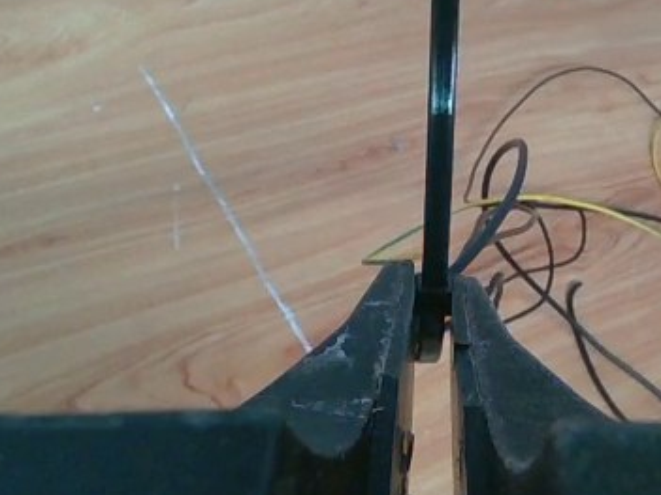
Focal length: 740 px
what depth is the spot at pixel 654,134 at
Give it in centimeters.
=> 38.7 cm
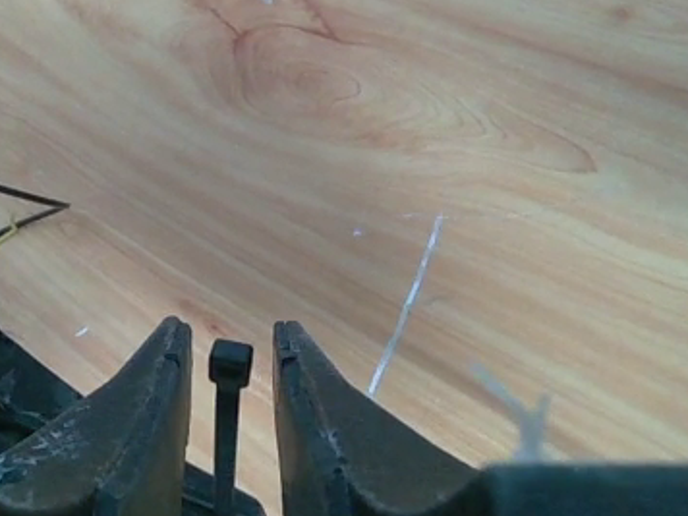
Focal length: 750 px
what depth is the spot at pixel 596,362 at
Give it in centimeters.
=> 24.3 cm
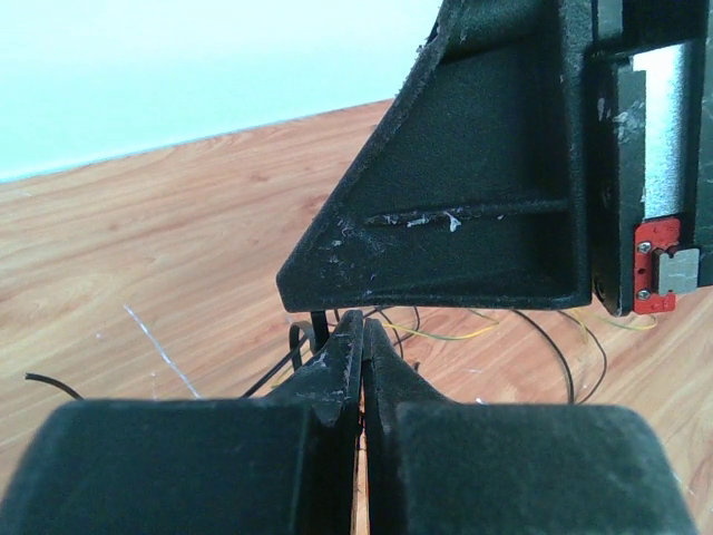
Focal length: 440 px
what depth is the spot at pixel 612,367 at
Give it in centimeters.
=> 38.2 cm
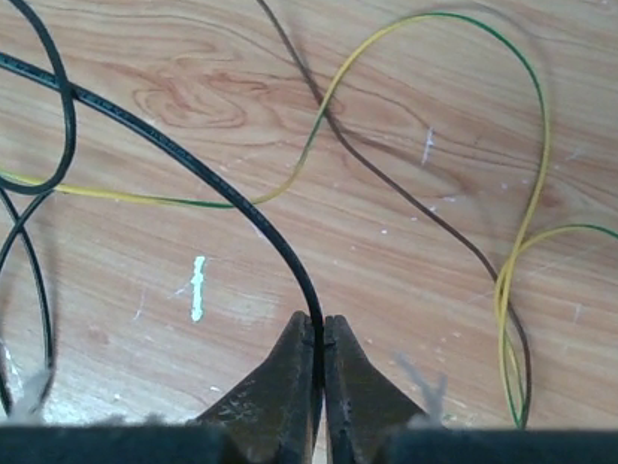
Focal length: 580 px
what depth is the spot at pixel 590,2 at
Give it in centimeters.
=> 20.0 cm
